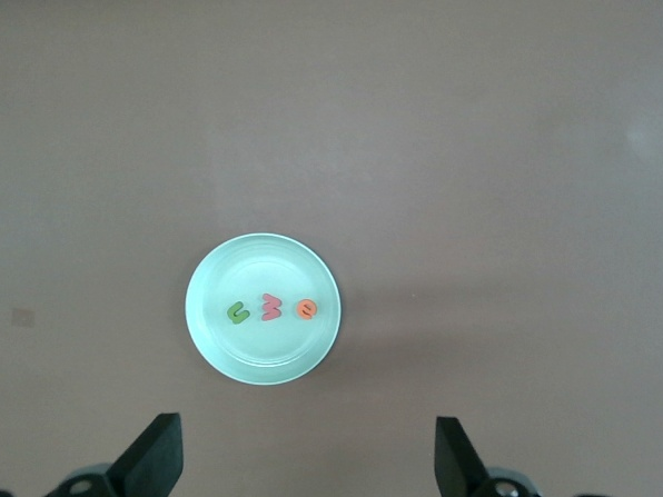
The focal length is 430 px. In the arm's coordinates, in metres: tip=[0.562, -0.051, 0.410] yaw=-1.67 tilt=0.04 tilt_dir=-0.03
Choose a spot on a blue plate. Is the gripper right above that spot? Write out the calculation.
Blue plate: pixel (263, 300)
Going straight down, the gripper lands at: (330, 291)
Gap right in the picture ≈ -0.090 m
Gap up in the picture ≈ -0.013 m
Picture right, in the arm's axes = (cos(yaw), sin(yaw)) = (cos(-1.67), sin(-1.67)) = (-0.099, -0.995)
Picture up, in the arm's axes = (-sin(yaw), cos(yaw)) = (0.995, -0.099)
Move = gap right × picture right + gap up × picture up = -0.090 × (-0.099, -0.995) + (-0.013) × (0.995, -0.099) = (-0.004, 0.091) m
Target = tip + move = (0.562, -0.051) + (-0.004, 0.091) = (0.558, 0.040) m
Length of the move = √((-0.004)² + 0.091²) = 0.091 m
Lined up (within 0.02 m)? 0.091 ≥ 0.02, so no
